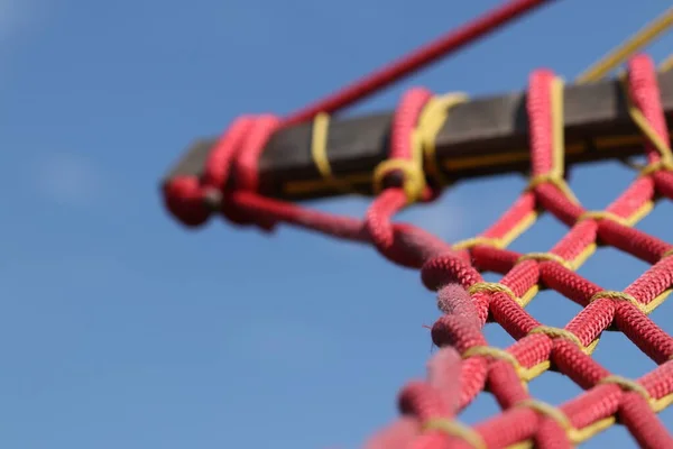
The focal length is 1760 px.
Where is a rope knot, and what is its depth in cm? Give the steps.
Location: (221, 175)
Endpoints: (186, 225), (273, 116)
Span in the image = √((273 - 186)² + (225 - 116)²) = 139 px
Real span ≈ 7.0 cm
Distance from the camera = focal length × real span / span in the image = 1760 × 7.0 / 139 = 88.6 cm
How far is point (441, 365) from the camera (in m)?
0.557
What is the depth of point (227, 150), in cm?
88.7
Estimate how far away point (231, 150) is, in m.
0.887
